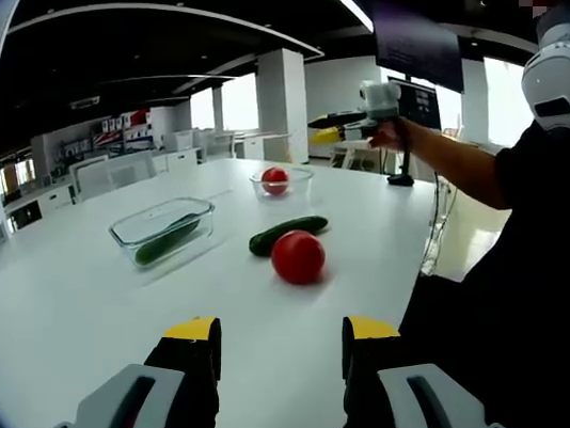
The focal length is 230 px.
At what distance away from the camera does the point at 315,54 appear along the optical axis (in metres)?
4.06

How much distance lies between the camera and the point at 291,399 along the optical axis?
135 millimetres

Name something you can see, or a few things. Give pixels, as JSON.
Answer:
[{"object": "table", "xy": [92, 301]}]

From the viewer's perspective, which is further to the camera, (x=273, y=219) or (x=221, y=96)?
(x=221, y=96)

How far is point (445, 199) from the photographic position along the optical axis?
105.46 inches

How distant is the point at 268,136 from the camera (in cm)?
344.9

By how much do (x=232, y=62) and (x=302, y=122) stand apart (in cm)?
216.7

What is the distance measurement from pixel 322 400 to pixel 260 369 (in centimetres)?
6.3

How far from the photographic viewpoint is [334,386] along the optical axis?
0.14 meters

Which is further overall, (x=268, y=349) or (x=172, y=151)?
(x=172, y=151)

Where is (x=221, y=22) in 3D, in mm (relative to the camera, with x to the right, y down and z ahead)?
(-985, -3004, 2504)

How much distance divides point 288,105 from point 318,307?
4.39 meters

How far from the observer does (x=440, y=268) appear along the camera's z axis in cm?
140.4

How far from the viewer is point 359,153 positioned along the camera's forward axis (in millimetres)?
2391

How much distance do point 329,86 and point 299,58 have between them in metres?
0.93

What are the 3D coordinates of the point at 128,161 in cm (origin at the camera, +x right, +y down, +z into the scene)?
(-83.1, -27.5, 97.2)

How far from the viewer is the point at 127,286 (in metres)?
0.27

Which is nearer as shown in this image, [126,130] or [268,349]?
[268,349]
